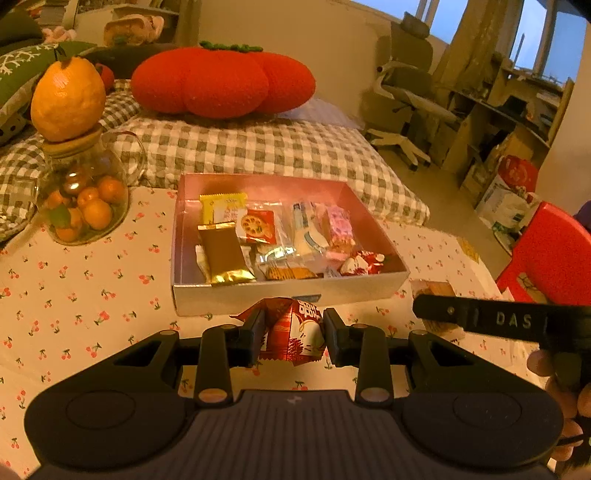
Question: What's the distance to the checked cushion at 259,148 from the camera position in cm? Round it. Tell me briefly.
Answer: It's about 40 cm away.

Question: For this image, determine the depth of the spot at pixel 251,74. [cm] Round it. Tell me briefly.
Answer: I'd say 36 cm.

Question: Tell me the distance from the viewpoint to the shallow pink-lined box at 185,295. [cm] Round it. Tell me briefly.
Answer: 22 cm from the camera.

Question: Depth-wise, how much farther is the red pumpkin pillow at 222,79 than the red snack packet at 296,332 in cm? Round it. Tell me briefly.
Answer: That's about 21 cm.

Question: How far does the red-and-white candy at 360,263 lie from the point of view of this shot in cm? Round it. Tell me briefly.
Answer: Estimated at 30 cm.

